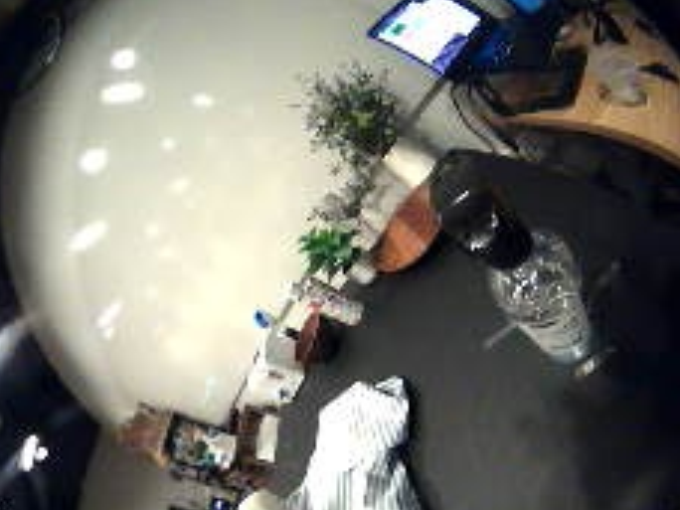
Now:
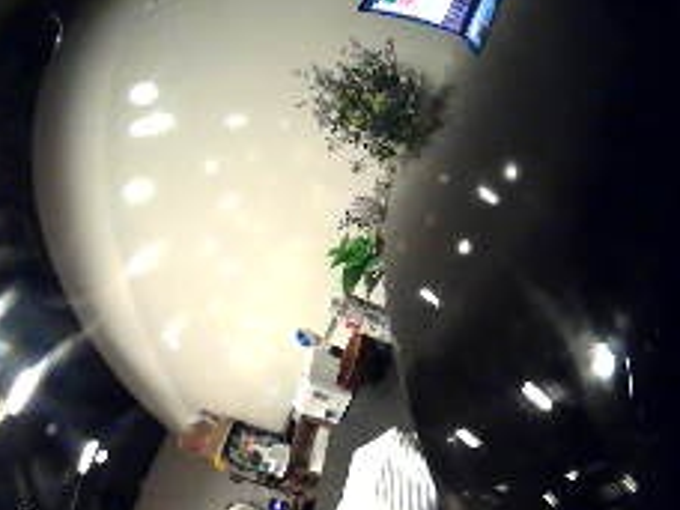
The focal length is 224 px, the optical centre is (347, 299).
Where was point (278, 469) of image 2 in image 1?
[225, 460]
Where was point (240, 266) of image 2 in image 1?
[201, 247]
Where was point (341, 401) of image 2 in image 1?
[294, 380]
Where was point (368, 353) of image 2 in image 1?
[324, 332]
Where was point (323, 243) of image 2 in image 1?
[293, 232]
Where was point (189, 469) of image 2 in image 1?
[126, 468]
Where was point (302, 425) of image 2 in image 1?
[246, 414]
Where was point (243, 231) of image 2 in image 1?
[210, 212]
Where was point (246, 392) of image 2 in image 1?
[189, 380]
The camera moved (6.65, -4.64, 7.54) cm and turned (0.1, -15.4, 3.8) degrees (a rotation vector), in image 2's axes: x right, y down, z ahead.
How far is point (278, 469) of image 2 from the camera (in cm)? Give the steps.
In image 1: (225, 460)
Lens distortion: too large to triangulate
Depth by eye ≈ 126.7 cm
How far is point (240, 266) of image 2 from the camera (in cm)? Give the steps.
In image 1: (201, 247)
Lens distortion: too large to triangulate
Depth by eye ≈ 87.4 cm
